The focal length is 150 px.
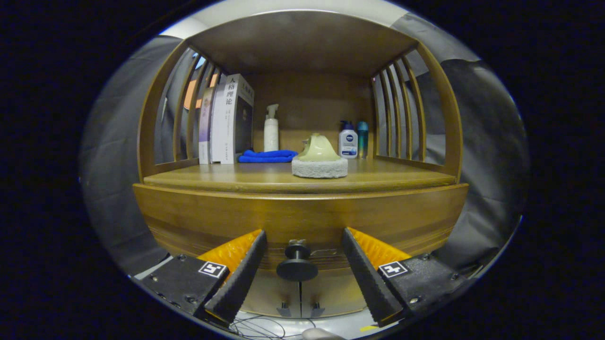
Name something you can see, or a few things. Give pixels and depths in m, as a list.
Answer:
- scrubbing brush [319,161]: 0.178 m
- countertop [246,177]: 0.180 m
- dark round drawer knob [297,268]: 0.101 m

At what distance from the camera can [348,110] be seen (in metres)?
0.467

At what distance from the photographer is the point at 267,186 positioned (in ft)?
0.491

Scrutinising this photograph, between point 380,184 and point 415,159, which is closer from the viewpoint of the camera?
point 380,184

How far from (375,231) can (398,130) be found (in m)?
0.327

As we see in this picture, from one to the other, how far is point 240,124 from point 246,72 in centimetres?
27.6

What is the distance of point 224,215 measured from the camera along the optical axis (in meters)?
0.136

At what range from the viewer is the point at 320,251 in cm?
14.7

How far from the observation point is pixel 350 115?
1.544 ft

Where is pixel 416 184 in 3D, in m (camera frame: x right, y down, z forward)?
(0.138, 0.017, 0.154)

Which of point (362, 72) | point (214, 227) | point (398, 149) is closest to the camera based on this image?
point (214, 227)

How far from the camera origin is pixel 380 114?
0.427 m

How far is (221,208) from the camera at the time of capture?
0.134 m

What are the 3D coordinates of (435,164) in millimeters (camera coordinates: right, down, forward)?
(254, -18, 219)

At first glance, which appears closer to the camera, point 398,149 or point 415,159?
point 415,159

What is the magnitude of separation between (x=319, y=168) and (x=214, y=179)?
127 millimetres

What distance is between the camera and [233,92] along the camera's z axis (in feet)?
0.934

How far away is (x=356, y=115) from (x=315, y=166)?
0.401m
